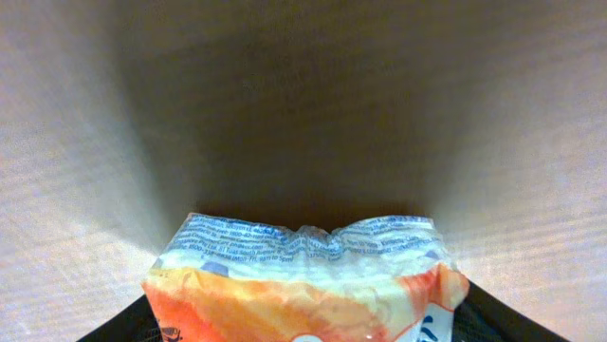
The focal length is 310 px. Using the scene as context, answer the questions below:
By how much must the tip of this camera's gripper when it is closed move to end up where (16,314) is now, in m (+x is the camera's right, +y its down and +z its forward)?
(-0.096, 0.014, 0.009)

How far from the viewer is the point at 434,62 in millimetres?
66

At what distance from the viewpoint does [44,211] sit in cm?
8.3

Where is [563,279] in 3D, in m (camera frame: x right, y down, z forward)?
(0.087, 0.036, 0.101)

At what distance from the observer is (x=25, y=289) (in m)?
0.098

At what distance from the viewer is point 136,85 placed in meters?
0.067

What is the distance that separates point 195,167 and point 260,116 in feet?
0.071

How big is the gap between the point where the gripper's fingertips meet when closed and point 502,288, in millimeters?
69

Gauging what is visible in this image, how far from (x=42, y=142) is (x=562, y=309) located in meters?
0.169

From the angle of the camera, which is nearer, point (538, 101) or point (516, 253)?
point (538, 101)

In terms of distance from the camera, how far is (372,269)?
6.5 cm

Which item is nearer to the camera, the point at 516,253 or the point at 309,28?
the point at 309,28

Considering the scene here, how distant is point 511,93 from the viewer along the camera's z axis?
7.0 cm

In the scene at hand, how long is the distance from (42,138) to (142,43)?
0.036m

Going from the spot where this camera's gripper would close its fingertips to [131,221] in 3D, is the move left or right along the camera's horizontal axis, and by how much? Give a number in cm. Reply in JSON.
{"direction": "left", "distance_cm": 4.7}

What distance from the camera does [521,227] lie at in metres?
0.090

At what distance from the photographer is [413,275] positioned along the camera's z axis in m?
0.064

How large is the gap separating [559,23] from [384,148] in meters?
0.043

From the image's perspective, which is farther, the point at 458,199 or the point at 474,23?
the point at 458,199

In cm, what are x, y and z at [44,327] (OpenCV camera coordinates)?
(-9.1, 5.6, 10.8)

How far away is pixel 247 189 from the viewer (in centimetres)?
8.1

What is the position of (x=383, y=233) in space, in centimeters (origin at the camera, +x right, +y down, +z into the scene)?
(2.1, 1.6, 7.7)

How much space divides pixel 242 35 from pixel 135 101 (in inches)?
1.13

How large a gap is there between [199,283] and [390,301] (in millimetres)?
38
